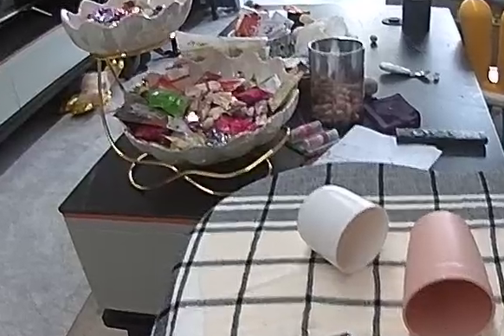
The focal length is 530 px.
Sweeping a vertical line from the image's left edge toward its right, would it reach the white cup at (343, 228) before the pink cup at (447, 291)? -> yes
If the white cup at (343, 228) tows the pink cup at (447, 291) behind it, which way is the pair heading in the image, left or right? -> left
